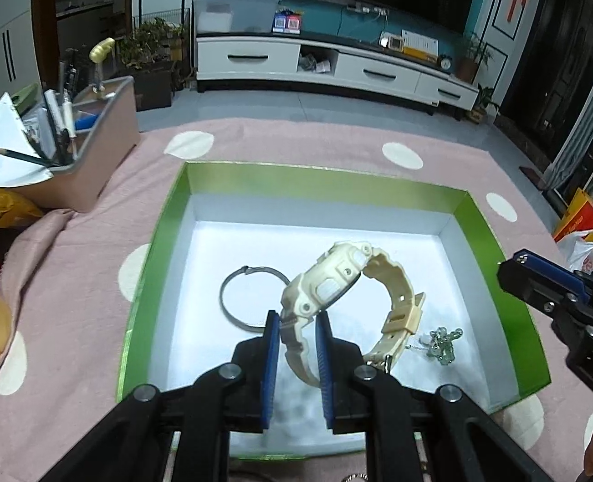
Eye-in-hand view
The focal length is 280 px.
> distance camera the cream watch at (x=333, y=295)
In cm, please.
10.7cm
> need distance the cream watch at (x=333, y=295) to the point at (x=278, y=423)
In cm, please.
11.9cm
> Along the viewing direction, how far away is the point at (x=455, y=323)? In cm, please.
22.8cm
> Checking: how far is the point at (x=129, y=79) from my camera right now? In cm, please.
27.6cm
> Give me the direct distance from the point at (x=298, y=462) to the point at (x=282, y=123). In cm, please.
42.3cm
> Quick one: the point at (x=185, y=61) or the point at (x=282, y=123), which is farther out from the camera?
the point at (x=185, y=61)
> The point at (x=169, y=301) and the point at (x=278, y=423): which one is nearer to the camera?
the point at (x=278, y=423)
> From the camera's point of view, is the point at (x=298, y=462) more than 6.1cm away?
yes
